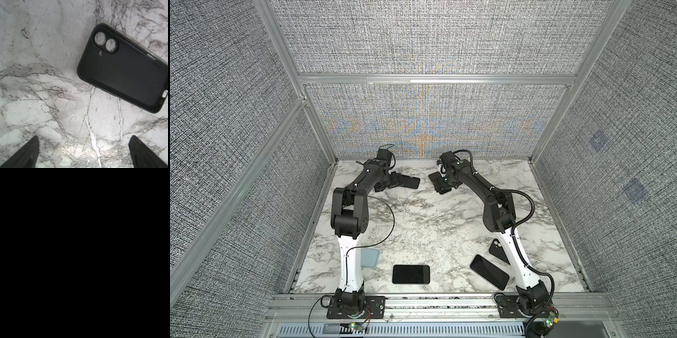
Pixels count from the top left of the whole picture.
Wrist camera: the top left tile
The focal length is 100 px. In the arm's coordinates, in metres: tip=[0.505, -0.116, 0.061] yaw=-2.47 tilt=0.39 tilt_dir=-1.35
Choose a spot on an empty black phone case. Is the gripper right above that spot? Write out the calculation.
Empty black phone case: pixel (125, 68)
Going straight down, the gripper lands at: (75, 117)
Gap right in the picture ≈ 0.077 m
Gap up in the picture ≈ 0.068 m
Picture right, in the arm's axes = (cos(yaw), sin(yaw)) = (cos(-2.47), sin(-2.47)) = (-0.783, -0.622)
Picture up, in the arm's axes = (-sin(yaw), cos(yaw)) = (0.622, -0.783)
Move = gap right * picture right + gap up * picture up = 0.077 * (-0.783, -0.622) + 0.068 * (0.622, -0.783) = (-0.018, -0.101) m
New position = tip + move = (0.505, -0.116) + (-0.018, -0.101) = (0.487, -0.217) m
Distance to move = sqrt((-0.018)^2 + (-0.101)^2) = 0.103 m
Lined up (within 0.02 m)? 0.103 >= 0.02, so no
